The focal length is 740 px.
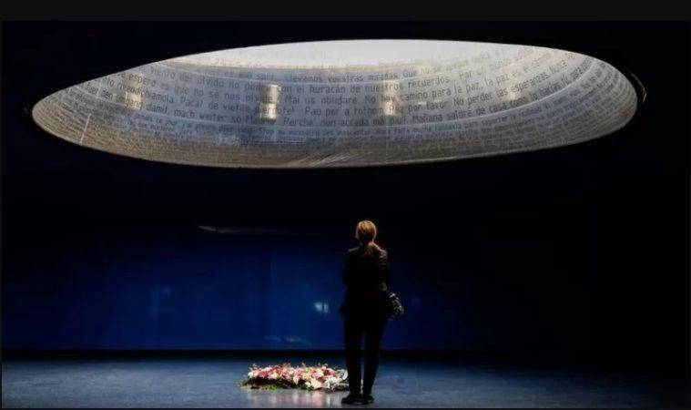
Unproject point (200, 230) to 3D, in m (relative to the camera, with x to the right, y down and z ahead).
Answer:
(-2.86, 0.49, 14.65)

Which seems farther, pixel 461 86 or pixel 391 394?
pixel 461 86

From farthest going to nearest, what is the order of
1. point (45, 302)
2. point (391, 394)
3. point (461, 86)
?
1. point (45, 302)
2. point (461, 86)
3. point (391, 394)

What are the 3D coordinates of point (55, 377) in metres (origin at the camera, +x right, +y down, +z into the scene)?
(-3.90, 2.31, 9.95)

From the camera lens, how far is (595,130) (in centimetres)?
949

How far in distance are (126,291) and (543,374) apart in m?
8.24

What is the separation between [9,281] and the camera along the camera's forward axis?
47.6ft

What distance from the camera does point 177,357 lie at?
13.3 meters

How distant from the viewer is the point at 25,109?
838cm

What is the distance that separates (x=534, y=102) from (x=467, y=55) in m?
1.14

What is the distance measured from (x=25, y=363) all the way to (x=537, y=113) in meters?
8.85

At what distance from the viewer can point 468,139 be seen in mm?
10758

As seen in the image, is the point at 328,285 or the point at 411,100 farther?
the point at 328,285

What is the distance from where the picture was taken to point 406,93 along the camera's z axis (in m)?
10.8

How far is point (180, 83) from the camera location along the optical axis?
10.5 meters

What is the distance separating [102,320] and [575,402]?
994cm

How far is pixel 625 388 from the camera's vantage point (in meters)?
8.65

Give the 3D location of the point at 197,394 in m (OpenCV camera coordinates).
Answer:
(-1.61, 2.05, 8.03)

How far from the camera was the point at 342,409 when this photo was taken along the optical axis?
654 centimetres

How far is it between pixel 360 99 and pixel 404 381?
4.09 metres

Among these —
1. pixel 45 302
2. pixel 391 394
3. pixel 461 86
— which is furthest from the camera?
pixel 45 302

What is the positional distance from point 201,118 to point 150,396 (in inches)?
175
